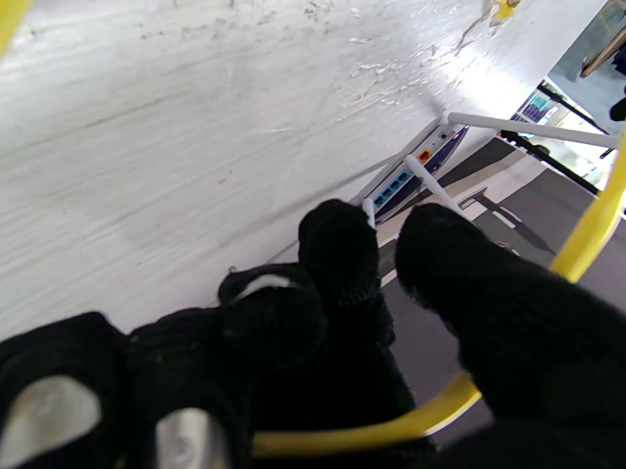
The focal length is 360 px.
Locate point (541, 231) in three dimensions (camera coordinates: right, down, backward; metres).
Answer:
(0.526, -0.007, -0.845)

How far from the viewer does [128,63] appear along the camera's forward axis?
0.13 meters

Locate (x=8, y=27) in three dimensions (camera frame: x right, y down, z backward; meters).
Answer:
(-0.086, -0.059, -0.096)

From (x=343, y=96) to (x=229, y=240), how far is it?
0.14m

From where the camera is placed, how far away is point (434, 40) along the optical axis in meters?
0.29

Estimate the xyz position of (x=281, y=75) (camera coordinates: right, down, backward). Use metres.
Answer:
(-0.017, -0.086, -0.191)

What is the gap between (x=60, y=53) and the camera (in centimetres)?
11.0

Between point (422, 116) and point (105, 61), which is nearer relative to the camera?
point (105, 61)

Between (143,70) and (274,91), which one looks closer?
(143,70)

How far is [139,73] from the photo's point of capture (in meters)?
0.13

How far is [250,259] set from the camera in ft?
1.18

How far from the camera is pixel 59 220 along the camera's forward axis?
6.14 inches

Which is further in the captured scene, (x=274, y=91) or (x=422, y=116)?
(x=422, y=116)

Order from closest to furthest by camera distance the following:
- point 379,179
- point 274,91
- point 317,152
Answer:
point 274,91 → point 317,152 → point 379,179

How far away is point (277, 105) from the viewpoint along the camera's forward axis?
0.684ft

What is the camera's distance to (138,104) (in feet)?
0.47

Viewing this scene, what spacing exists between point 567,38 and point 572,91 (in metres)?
1.06

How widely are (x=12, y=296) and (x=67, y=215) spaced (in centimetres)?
5.4

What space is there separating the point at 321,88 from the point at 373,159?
0.18 meters

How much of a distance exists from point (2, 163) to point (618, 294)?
3.334 ft

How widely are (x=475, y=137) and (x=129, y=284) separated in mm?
731

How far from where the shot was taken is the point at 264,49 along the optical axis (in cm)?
17.0

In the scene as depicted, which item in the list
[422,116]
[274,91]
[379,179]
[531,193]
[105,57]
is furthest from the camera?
[531,193]
